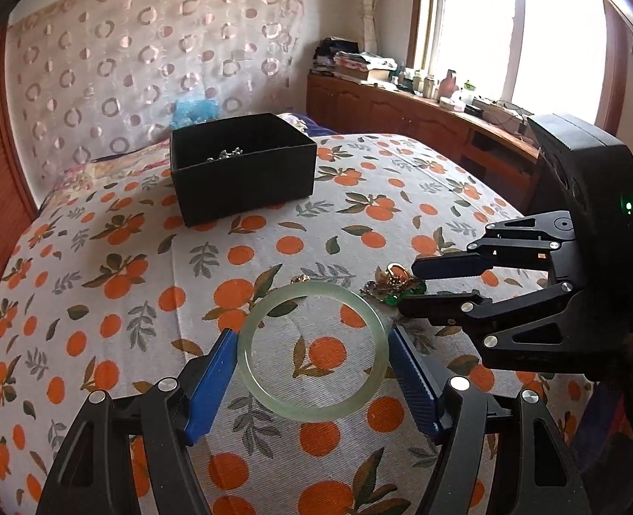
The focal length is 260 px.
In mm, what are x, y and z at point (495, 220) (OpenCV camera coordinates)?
(223, -47, 273)

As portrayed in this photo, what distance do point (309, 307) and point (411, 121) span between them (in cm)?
150.1

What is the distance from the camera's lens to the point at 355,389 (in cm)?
13.1

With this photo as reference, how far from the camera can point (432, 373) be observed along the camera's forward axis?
7.9 cm

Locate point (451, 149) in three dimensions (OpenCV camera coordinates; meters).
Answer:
(0.705, -0.569, 1.164)

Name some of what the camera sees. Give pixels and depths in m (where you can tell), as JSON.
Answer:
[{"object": "cluttered wooden sideboard", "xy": [422, 101], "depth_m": 1.187}, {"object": "black open box", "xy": [244, 167], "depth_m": 0.202}, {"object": "orange-print cover", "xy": [122, 272], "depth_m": 0.171}, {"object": "pale green jade bangle", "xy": [312, 352]}, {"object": "patterned curtain", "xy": [143, 58]}]

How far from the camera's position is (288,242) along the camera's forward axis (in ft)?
0.69

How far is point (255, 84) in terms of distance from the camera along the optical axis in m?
1.72

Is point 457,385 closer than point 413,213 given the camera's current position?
Yes

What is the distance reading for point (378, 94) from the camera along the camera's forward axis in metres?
1.42

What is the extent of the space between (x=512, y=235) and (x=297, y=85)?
7.532ft

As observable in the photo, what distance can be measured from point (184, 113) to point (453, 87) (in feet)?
6.02

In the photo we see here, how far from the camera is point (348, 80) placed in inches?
62.14

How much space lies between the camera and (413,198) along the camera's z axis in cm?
27.8

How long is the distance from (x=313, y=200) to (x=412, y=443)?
221mm

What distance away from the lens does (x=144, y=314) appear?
5.85 inches

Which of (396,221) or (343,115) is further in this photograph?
(343,115)

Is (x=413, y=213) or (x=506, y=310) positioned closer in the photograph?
(x=506, y=310)
